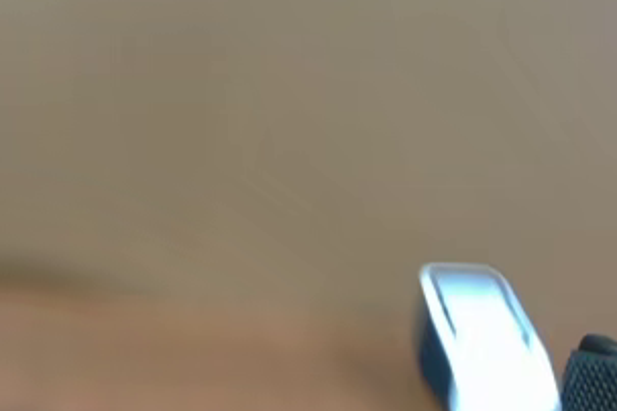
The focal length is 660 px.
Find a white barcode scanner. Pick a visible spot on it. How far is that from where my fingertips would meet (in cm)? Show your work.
Where the fingertips would meet: pixel (225, 375), depth ≈ 9.5 cm
White barcode scanner: pixel (483, 361), depth ≈ 53.3 cm
Forward = object depth - fingertip depth = 53.3 - 9.5 = 43.8 cm
Right of the fingertips ≈ 20.4 cm
Down from the fingertips ≈ 14.4 cm
Total distance = √(forward² + right² + down²) = √(43.8² + 20.4² + 14.4²) = 50.4 cm
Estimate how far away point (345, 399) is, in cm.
56.1
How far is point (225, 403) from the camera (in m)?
0.539
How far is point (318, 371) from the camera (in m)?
0.595
